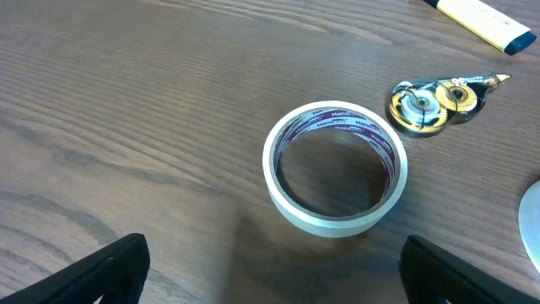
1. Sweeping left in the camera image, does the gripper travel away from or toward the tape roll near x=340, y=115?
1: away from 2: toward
1
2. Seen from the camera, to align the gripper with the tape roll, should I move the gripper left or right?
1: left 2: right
2
